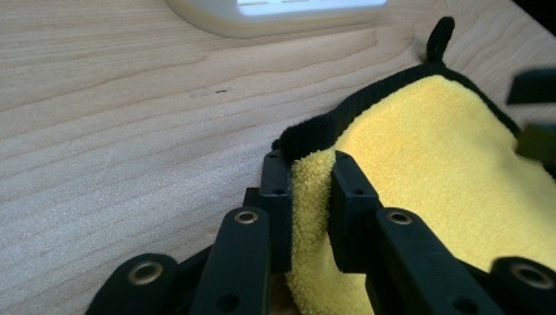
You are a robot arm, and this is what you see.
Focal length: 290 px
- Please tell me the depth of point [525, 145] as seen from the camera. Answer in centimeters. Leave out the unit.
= 14.3
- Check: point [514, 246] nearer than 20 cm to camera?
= yes
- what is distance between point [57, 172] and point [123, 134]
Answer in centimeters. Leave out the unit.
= 2.4
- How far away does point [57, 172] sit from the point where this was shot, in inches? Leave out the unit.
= 3.5
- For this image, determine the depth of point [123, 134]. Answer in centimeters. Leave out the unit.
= 10.3
